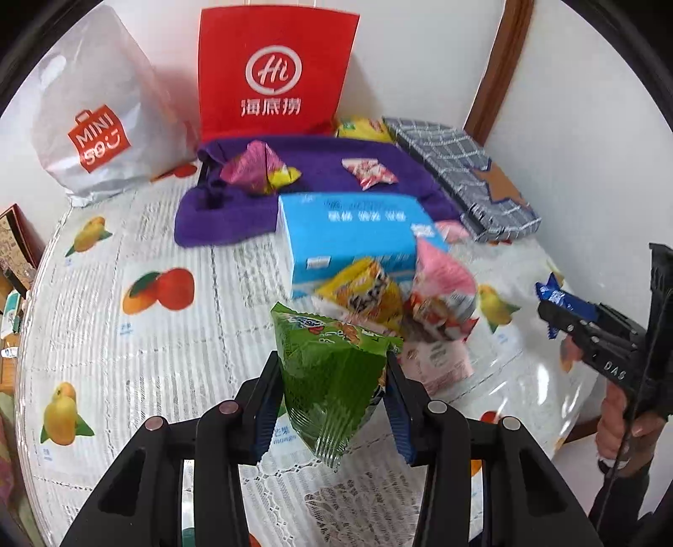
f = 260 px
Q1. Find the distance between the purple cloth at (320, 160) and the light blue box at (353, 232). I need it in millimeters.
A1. 243

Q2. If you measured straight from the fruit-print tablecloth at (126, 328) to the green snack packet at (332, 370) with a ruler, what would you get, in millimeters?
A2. 215

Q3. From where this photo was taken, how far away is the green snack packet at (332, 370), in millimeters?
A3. 89

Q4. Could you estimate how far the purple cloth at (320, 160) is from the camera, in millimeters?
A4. 389

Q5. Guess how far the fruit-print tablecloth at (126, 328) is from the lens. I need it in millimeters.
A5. 184

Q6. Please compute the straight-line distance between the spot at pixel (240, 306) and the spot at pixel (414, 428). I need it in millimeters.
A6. 191

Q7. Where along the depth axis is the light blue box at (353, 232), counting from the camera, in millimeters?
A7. 216

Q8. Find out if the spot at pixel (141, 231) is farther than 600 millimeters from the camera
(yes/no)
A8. no

